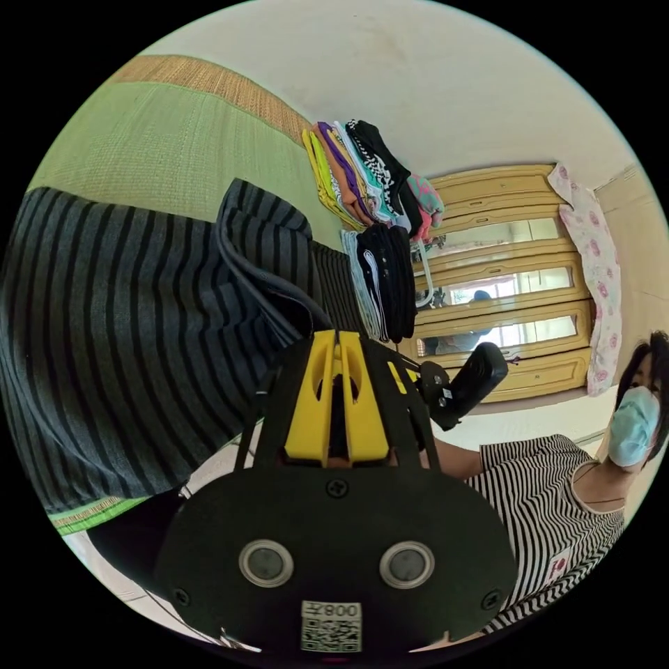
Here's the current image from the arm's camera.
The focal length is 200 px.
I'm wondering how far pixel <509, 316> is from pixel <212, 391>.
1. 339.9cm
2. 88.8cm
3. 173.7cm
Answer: 3. 173.7cm
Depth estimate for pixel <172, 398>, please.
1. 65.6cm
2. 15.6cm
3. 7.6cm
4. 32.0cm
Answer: 2. 15.6cm
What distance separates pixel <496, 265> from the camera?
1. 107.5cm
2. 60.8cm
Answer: 1. 107.5cm
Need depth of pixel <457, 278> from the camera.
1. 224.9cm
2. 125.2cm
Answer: 2. 125.2cm
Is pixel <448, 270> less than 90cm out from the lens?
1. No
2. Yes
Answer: 1. No
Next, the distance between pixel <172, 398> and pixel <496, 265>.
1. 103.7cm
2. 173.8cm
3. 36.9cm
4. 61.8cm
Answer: 2. 173.8cm
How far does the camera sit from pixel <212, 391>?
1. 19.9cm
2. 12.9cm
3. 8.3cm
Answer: 1. 19.9cm
